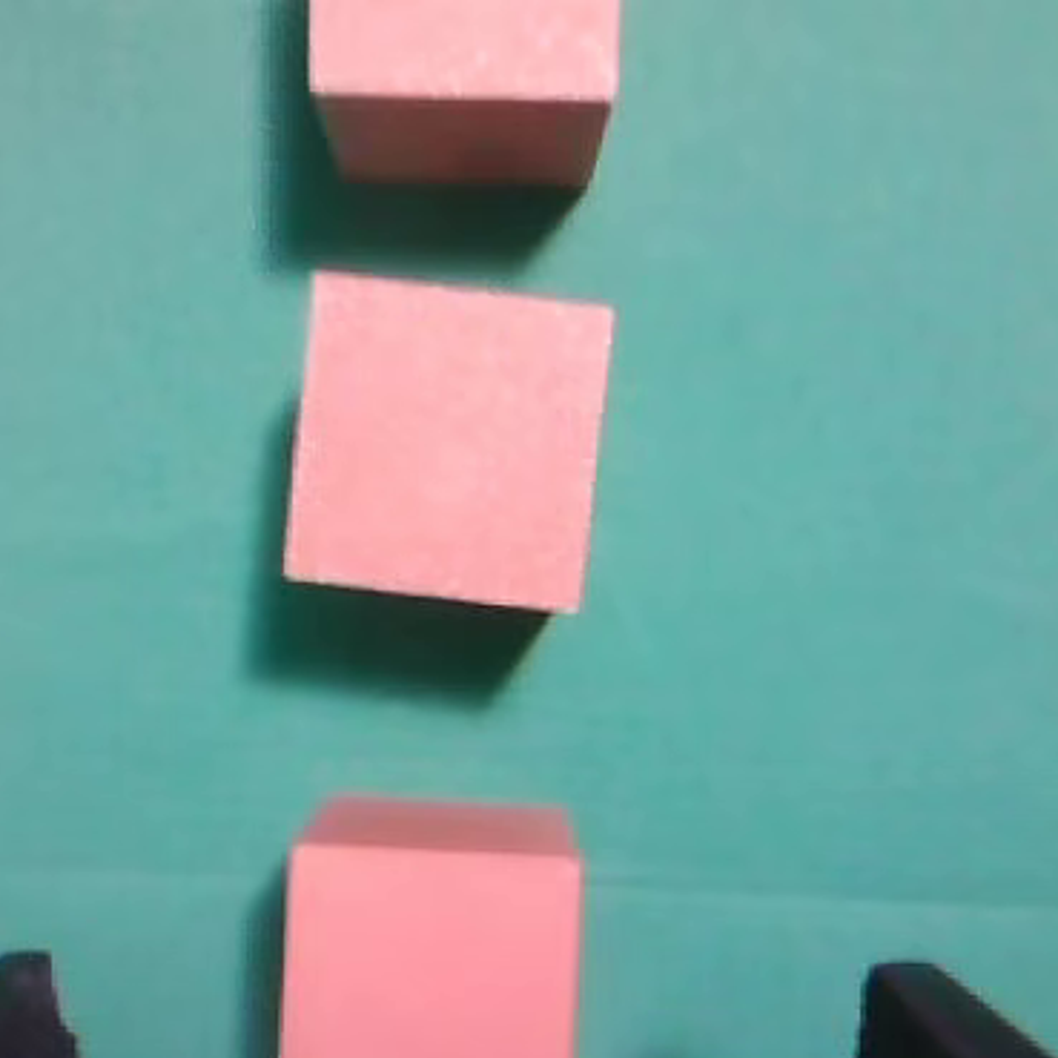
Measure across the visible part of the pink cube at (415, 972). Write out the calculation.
Physical size ≈ 3.0 cm
Edges: (283, 966), (578, 981)
Size in the image = √((578 − 283)² + (981 − 966)²) = 295 px
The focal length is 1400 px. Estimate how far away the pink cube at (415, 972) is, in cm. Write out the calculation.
Depth = focal length × physical size / size in the image = 1400 × 3.0 / 295 = 14.2 cm
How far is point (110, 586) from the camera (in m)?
0.171
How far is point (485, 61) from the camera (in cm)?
14.0
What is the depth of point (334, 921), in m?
0.143
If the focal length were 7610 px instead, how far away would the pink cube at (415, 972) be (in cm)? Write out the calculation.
Depth = focal length × physical size / size in the image = 7610 × 3.0 / 295 = 77.4 cm
